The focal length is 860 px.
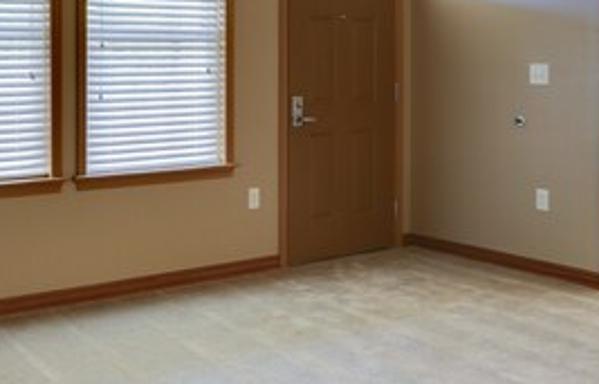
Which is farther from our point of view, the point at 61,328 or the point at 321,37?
the point at 321,37

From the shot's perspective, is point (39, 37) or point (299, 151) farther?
point (299, 151)

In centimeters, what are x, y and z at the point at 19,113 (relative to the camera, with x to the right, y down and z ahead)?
(-143, -40, 425)

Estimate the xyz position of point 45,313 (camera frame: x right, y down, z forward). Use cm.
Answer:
(-131, 62, 439)

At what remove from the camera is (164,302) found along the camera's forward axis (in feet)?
15.3

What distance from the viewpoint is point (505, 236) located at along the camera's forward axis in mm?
5675

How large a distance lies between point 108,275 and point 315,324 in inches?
46.3

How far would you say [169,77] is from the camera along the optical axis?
4.84 m

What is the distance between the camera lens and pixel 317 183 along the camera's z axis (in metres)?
5.64

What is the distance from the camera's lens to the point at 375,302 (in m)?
4.79

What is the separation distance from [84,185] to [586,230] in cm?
289

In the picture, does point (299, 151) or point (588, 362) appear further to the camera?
point (299, 151)

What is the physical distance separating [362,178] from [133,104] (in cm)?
183

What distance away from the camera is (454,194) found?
5943 mm

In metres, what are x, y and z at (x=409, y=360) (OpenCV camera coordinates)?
(0.46, 0.72, 3.90)

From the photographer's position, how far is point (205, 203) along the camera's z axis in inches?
200

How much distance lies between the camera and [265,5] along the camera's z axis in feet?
17.1

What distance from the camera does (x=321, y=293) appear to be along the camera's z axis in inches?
195

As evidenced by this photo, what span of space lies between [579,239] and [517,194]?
0.48m

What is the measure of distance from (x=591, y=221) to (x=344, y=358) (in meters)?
2.05

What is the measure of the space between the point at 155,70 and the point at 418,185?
223cm
